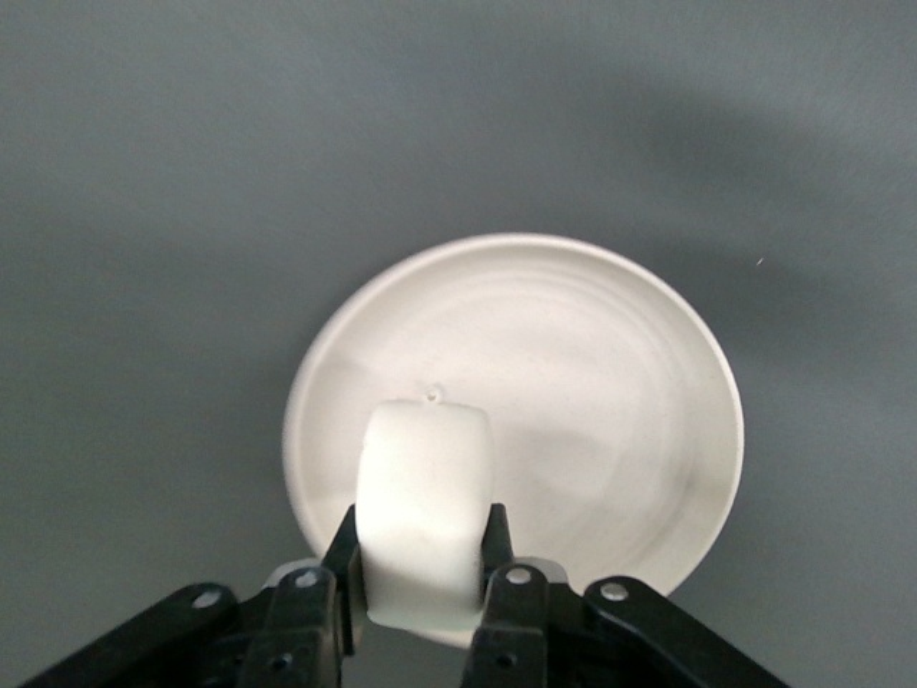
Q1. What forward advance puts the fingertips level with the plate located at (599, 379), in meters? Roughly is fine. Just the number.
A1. 0.10

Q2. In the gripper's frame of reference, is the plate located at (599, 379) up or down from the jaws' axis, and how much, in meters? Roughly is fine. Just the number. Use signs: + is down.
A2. -0.04

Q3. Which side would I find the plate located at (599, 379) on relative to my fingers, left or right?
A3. right

